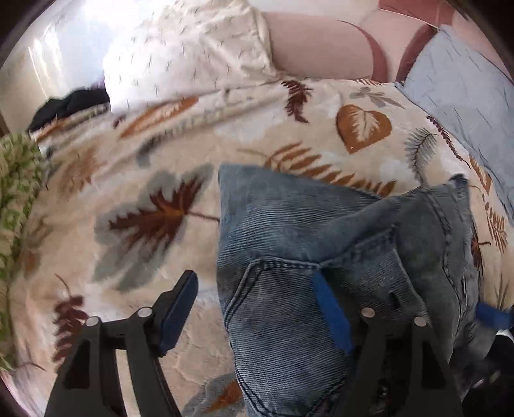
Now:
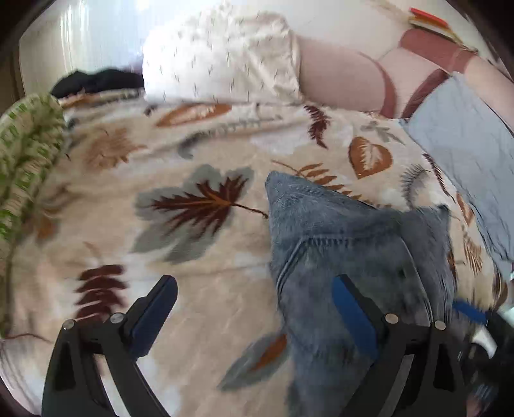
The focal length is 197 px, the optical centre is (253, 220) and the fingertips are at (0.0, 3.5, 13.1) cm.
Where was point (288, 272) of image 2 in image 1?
[235, 307]
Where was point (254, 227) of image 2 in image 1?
[208, 240]
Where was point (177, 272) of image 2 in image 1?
[128, 301]
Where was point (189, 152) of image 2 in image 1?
[147, 159]
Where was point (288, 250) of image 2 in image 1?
[235, 278]
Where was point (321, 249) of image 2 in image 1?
[278, 274]
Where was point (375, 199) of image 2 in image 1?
[374, 175]
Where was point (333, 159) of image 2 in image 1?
[317, 134]
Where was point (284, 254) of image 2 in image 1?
[230, 283]
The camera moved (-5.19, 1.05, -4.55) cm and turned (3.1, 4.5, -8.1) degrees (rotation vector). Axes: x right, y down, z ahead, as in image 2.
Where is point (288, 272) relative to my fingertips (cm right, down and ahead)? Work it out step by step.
Same point in image 1: (235, 307)
Lens distortion: small
With the camera's turn undone = (235, 307) rotated by (-3.1, -4.5, 8.1) degrees = (205, 317)
Disparity in x = 205 - 288 = -83 px
Pixels from centre = 205 - 253 = -48 px
Depth = (focal length × move right - pixels from centre × move ahead) / disparity = (197 × (-5.19) - (-48) × (-4.55)) / (-83) = (-1022.43 - 218.4) / (-83) = -1240.83 / (-83) = 14.9 cm
Right of the camera ≈ 2.7 cm
Down from the camera ≈ 4.1 cm
From the fingertips = (right, down, depth) - fingertips = (2.7, 4.1, 14.9) - (0.0, 3.5, 13.1) = (2.7, 0.6, 1.8) cm
Between the fingers? no
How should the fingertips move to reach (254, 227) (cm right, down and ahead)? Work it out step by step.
Same point in image 1: (208, 240)
Lens distortion: small
With the camera's turn undone = (208, 240) rotated by (-3.1, -4.5, 8.1) degrees = (188, 244)
Disparity in x = 188 - 254 = -66 px
Pixels from centre = 188 - 253 = -65 px
Depth = (focal length × move right - pixels from centre × move ahead) / disparity = (197 × (-5.19) - (-65) × (-4.55)) / (-66) = (-1022.43 - 295.75) / (-66) = -1318.18 / (-66) = 20.0 cm
Right of the camera = (x - centre x) × depth / focal length = (254 - 253) × 20.0 / 197 = 0.1 cm
Down from the camera = (y - centre y) × depth / focal length = (227 - 220) × 20.0 / 197 = 0.7 cm
From the fingertips = (right, down, depth) - fingertips = (0.1, 0.7, 20.0) - (0.0, 3.5, 13.1) = (0.1, -2.8, 6.9) cm
Between the fingers? no
